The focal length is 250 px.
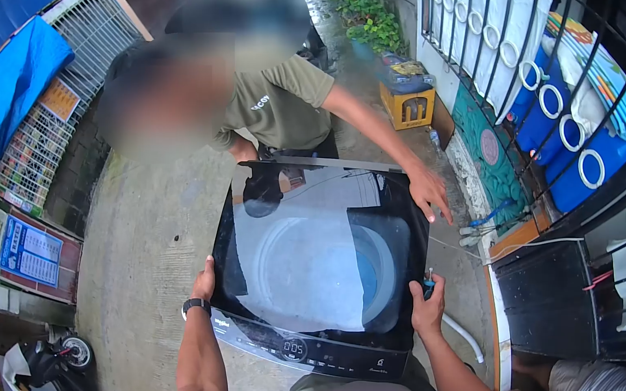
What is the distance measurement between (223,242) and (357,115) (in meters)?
0.45

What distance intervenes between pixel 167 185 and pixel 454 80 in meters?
2.48

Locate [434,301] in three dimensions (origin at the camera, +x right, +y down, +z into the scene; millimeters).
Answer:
(249, 212, 437)

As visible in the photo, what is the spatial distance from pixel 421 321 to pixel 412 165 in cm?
33.4

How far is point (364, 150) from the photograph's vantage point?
1.70m

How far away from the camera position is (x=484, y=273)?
111.0 centimetres

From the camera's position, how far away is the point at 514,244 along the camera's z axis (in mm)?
865

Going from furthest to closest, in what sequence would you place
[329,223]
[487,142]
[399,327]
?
[487,142]
[329,223]
[399,327]

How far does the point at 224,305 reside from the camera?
0.57m

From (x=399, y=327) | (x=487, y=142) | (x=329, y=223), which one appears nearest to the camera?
(x=399, y=327)

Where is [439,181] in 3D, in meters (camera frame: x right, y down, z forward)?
(0.286, -0.035, 0.516)

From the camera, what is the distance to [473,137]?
4.213ft

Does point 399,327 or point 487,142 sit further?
point 487,142

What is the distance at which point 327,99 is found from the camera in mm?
527

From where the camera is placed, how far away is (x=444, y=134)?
1.48 metres

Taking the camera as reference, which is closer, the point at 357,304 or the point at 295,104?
the point at 357,304

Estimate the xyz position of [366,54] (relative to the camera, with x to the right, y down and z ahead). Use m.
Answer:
(0.452, -1.212, 1.875)

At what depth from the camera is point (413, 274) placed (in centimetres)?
48.9

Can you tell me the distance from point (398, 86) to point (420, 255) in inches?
47.40

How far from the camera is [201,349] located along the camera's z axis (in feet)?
1.22

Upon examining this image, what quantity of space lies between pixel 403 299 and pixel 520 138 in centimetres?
65.4

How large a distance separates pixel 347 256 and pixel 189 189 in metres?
1.85
